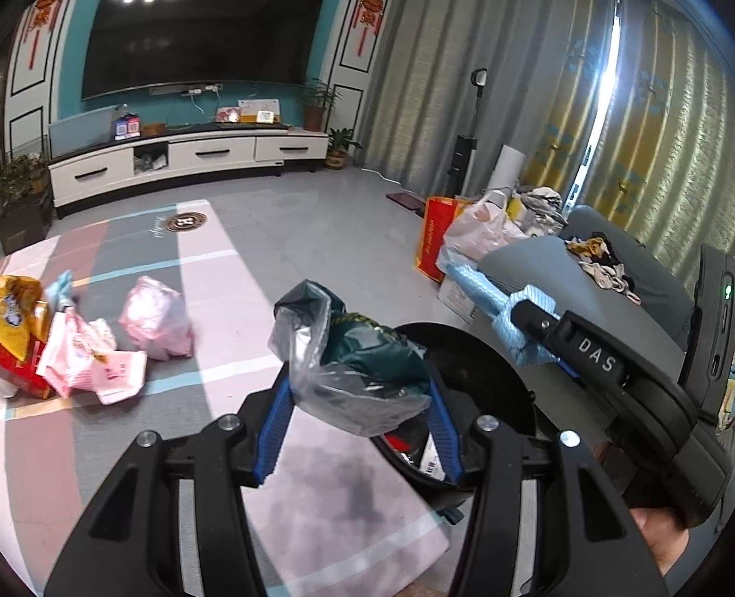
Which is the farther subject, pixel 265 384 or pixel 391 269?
pixel 391 269

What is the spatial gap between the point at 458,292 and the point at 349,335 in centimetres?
107.1

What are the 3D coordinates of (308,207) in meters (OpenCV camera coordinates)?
(-0.347, -0.544, 1.646)

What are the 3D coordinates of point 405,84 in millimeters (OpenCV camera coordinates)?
(352, -1874, 2016)

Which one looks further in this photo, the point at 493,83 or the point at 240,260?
the point at 493,83

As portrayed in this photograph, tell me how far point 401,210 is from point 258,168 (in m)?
1.086

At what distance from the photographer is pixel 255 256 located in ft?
3.742

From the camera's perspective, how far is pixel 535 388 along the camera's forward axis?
0.712 metres

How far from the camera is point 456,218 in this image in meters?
1.023

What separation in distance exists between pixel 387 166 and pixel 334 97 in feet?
2.678

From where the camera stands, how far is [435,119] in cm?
195.2

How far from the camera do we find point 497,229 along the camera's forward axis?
0.922 metres

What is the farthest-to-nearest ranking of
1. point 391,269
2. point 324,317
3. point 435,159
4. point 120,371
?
point 435,159, point 391,269, point 120,371, point 324,317

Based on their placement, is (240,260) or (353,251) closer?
(240,260)

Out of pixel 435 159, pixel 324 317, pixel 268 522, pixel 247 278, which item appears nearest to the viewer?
pixel 324 317

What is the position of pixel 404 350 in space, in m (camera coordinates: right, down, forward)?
(0.014, 0.019, 0.104)

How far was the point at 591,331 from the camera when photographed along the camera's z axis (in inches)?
3.90

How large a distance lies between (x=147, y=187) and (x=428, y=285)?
1.801 m

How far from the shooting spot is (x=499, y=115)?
5.106ft

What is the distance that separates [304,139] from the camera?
1.926 m

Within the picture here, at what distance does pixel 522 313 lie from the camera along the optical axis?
0.173 metres

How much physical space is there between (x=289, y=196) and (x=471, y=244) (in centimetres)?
123.0

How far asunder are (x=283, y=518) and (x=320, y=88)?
2.606 meters
